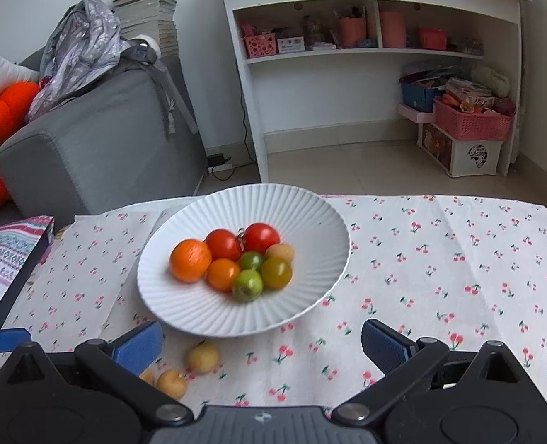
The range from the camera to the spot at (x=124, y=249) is 391 mm.
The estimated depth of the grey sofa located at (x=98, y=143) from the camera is 505 mm.
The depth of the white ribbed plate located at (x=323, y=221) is 316 mm.
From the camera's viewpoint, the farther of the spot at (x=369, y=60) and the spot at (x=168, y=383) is the spot at (x=369, y=60).
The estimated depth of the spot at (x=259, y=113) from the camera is 1272 mm.
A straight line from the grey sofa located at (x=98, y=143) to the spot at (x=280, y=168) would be 809 mm long.
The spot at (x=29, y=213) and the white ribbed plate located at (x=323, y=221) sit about 547 mm from each other.
